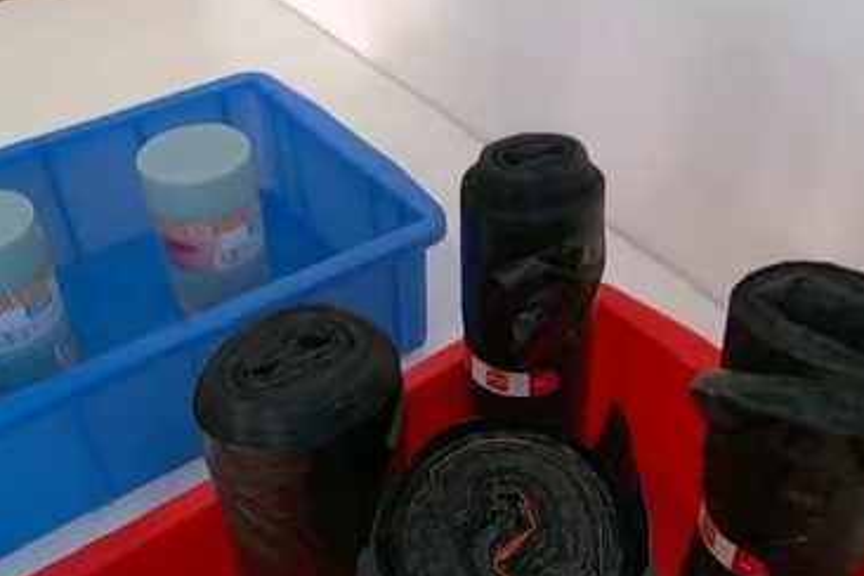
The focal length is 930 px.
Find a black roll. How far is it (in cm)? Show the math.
Location: (300, 411)
Edges: (220, 501), (396, 454)
Size in pixels = √((396 − 220)² + (501 − 454)²) = 182 px
True size ≈ 3.9 cm
Distance = focal length × true size ÷ size in pixels = 930 × 3.9 ÷ 182 = 19.9 cm
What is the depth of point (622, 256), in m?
0.487
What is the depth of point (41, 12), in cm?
69.1
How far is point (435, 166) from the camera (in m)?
0.553
